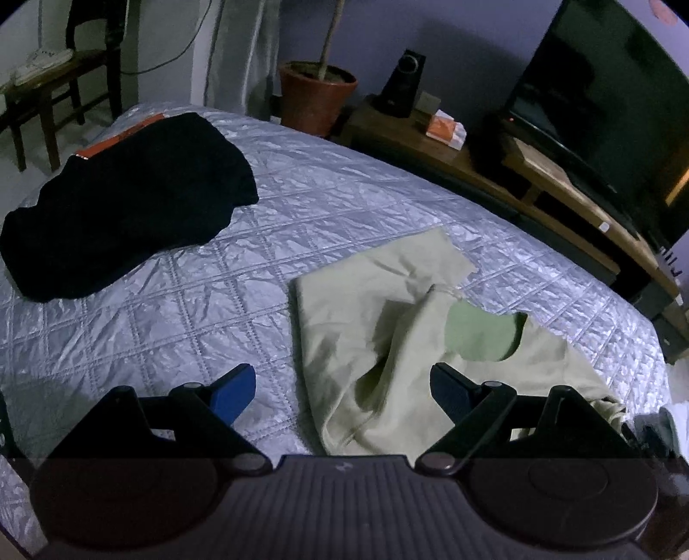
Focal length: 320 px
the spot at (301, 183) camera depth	0.411 meters
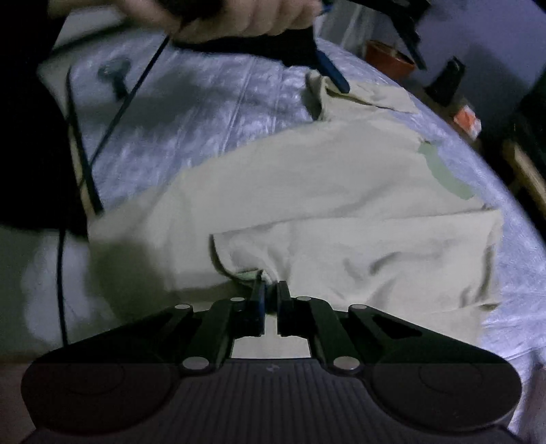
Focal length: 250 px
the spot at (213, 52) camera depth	0.384 meters
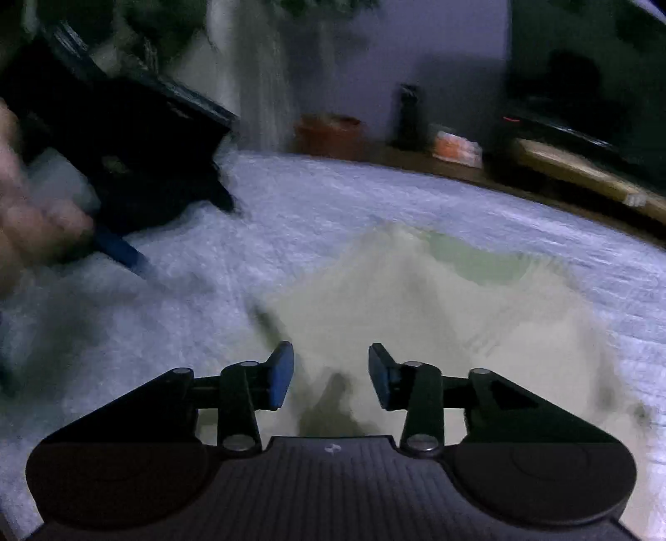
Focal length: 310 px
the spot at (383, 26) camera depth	0.963 meters
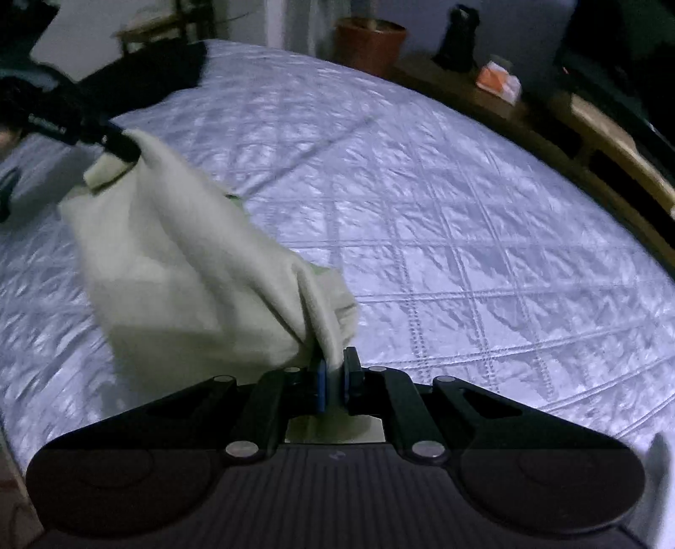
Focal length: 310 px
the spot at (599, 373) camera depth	0.205 meters
